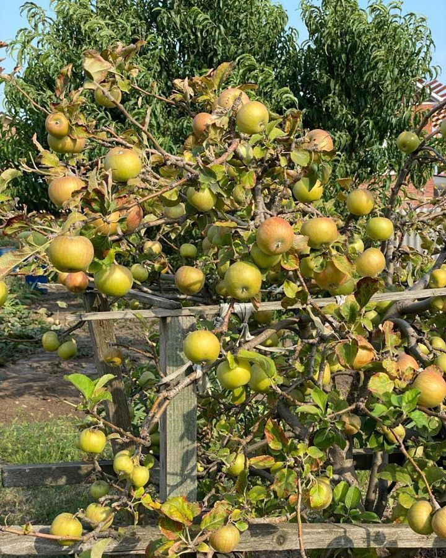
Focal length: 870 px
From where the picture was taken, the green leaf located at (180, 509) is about 1.5 m away.
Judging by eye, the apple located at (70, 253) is 1.3 m from the camera.
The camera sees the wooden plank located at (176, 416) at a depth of 1.7 m.
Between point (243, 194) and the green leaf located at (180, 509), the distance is 0.6 m.
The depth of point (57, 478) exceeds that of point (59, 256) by 0.9 m.
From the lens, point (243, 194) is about 1.6 m away.
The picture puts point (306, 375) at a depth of 1.8 m.
